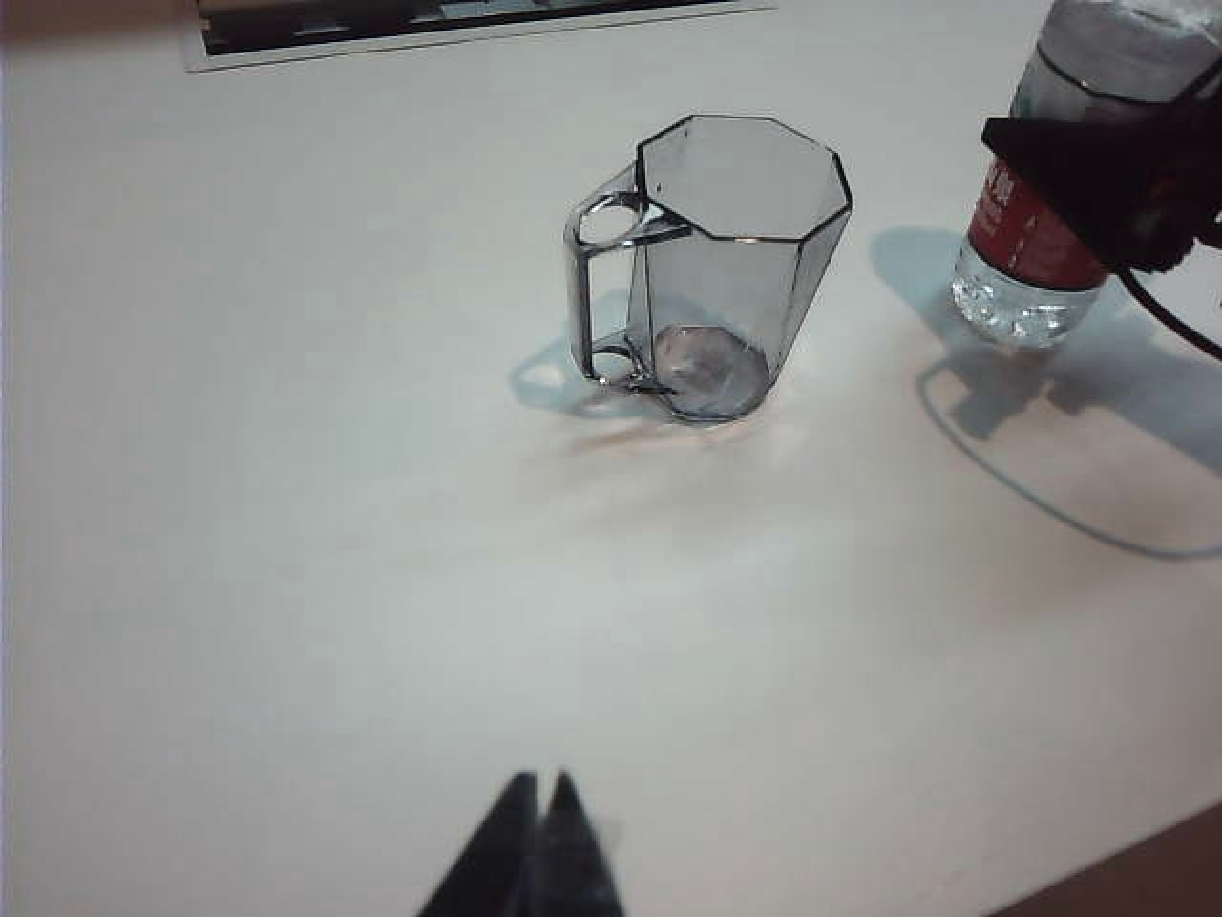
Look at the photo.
What does the smoky mug measure across?
9.8 cm
What's the distance between the smoky mug @ (736, 268) and the bottle @ (1022, 230)?
14.9 cm
I'd like to know which is nearer the camera: the bottle or the smoky mug.
the smoky mug
